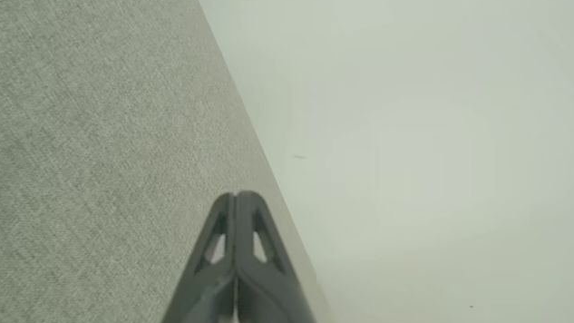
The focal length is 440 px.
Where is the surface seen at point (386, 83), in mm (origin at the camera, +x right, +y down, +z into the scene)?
(138, -108, 645)

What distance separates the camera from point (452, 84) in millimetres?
646

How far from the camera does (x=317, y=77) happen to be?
641mm

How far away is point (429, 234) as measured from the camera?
0.743 metres

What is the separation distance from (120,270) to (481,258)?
0.690m

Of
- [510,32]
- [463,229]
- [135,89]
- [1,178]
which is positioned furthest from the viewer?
[463,229]

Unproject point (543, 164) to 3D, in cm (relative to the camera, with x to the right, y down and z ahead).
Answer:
(37.6, 0.6, 69.0)

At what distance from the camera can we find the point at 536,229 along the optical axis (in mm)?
731

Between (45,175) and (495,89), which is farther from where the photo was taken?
(495,89)

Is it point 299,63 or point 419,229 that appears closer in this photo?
point 299,63

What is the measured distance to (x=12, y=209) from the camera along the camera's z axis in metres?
0.158

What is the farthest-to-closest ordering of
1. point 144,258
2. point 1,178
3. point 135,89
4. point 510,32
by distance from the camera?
point 510,32, point 135,89, point 144,258, point 1,178

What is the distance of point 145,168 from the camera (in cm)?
26.0

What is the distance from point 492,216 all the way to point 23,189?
71.1cm

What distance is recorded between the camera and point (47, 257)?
0.168 meters

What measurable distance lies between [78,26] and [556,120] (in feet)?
2.137

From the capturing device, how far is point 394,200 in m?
0.721

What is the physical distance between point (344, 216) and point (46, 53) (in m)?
0.590

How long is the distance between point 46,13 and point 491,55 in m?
0.576

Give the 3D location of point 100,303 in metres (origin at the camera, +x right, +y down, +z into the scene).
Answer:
(-0.086, 0.066, 0.189)

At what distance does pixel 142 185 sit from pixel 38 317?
0.105m

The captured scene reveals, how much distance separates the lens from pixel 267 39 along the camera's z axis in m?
0.616

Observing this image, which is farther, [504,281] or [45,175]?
[504,281]
